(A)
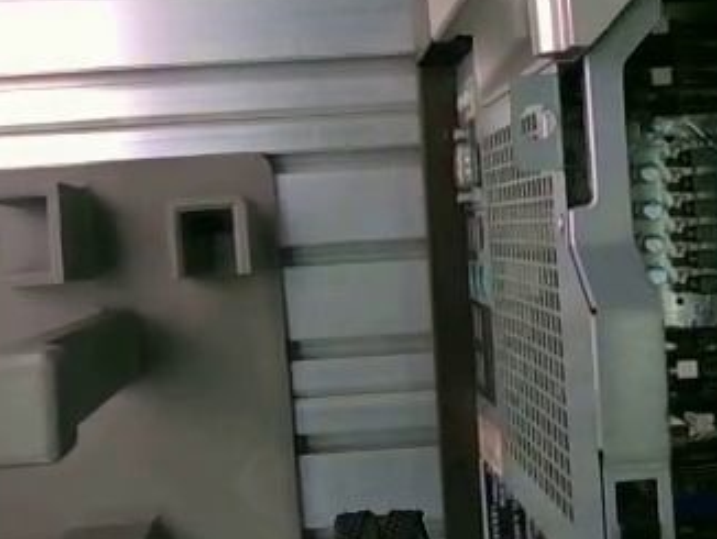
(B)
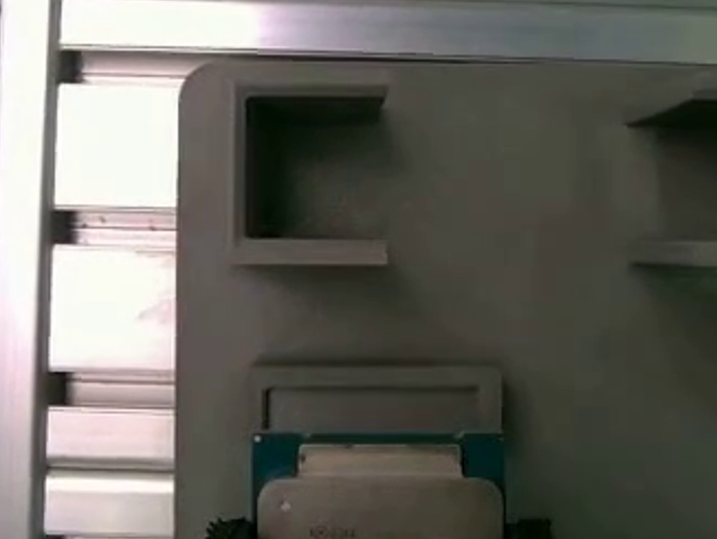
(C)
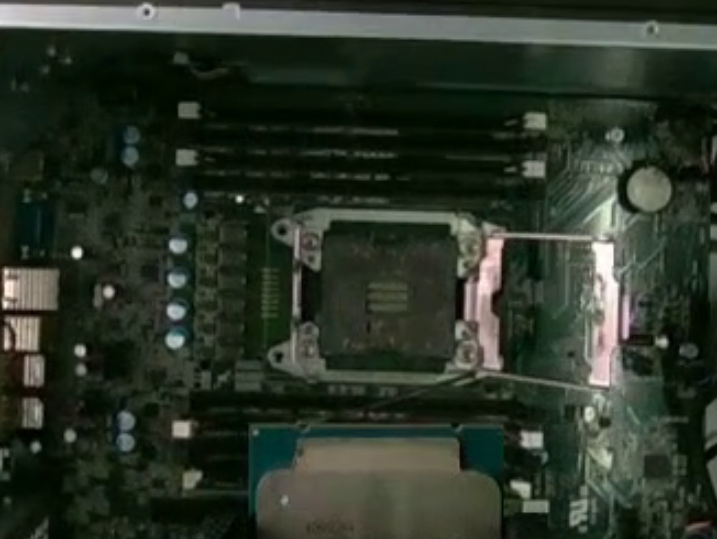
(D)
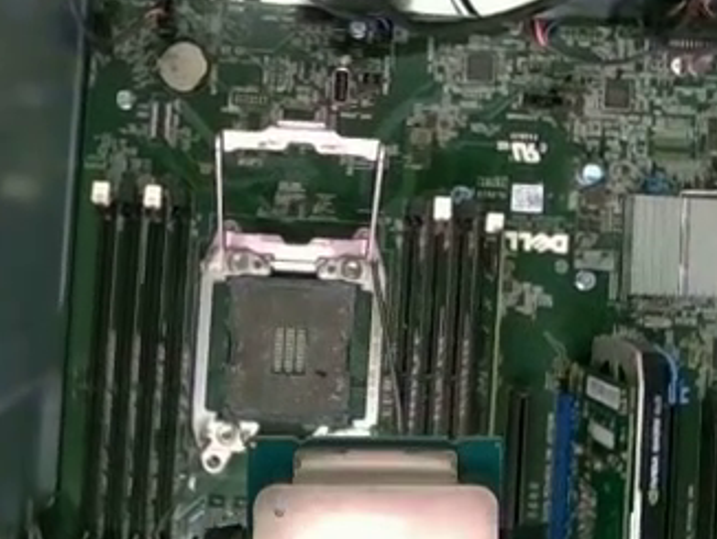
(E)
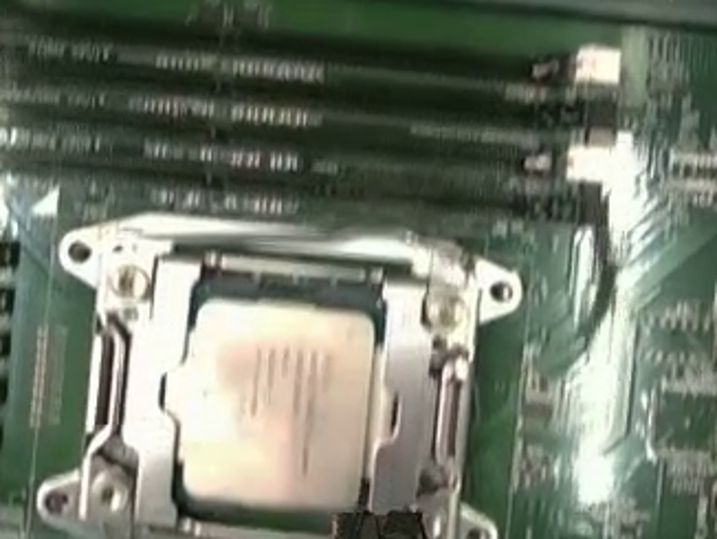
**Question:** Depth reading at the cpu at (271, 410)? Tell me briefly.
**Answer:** Around 7.5 inches.

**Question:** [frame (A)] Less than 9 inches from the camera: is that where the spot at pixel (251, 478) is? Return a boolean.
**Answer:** false

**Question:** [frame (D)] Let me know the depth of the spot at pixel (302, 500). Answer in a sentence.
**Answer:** That's 5.9 inches.

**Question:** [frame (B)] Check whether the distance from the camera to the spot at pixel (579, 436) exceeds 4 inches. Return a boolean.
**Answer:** true

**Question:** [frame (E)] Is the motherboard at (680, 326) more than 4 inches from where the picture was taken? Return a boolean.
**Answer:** true

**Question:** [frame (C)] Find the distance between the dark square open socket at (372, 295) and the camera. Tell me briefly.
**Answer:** 15.2 inches from the camera.

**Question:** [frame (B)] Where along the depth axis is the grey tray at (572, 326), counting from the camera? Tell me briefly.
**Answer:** Approximately 8.3 inches.

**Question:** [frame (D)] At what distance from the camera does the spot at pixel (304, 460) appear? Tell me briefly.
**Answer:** 6.0 inches, roughly.

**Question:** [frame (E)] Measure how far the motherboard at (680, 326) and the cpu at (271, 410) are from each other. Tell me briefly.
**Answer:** About 3.7 inches apart.

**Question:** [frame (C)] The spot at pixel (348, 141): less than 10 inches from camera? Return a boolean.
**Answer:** false

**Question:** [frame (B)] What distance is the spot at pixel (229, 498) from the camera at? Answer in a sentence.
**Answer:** That's 8.2 inches.

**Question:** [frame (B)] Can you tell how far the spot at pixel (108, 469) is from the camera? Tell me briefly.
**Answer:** Roughly 8.5 inches from the viewpoint.

